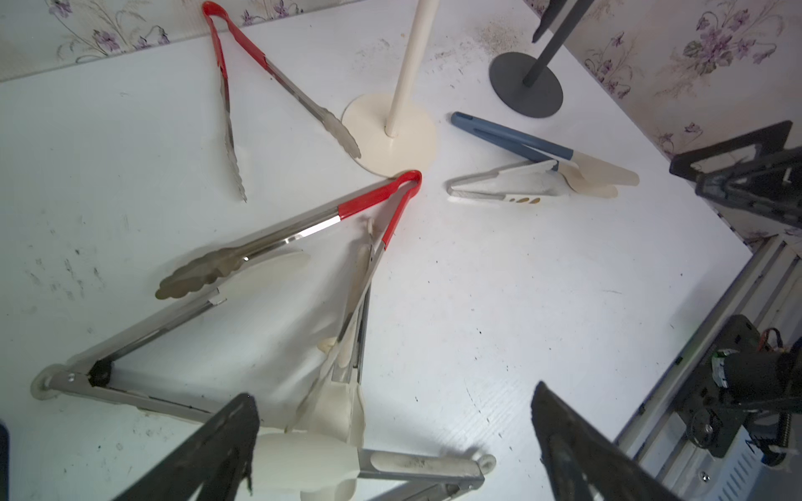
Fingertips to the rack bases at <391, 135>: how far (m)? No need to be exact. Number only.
0.36
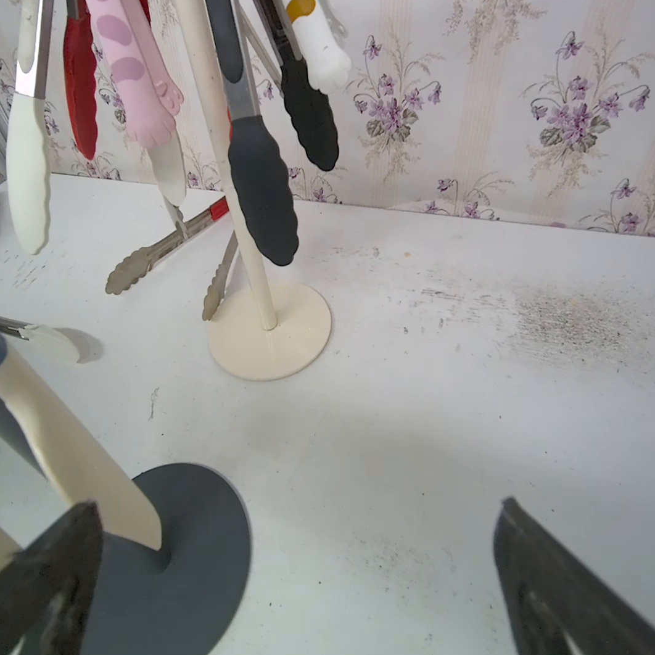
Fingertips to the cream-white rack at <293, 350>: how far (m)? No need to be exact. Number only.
0.34
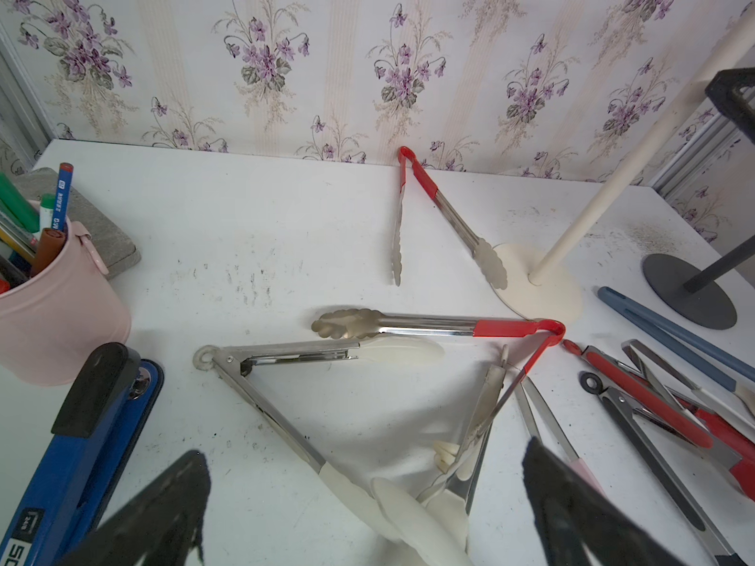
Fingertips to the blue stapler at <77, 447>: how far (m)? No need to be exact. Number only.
0.23
